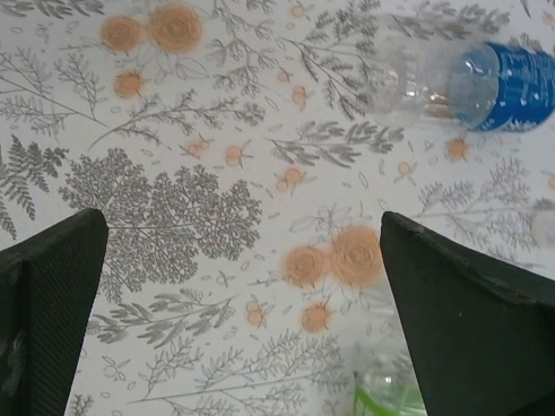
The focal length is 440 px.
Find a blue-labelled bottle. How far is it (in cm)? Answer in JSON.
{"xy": [486, 86], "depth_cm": 30.6}
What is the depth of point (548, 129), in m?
0.368
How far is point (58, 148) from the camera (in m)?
0.318
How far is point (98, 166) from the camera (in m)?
0.320
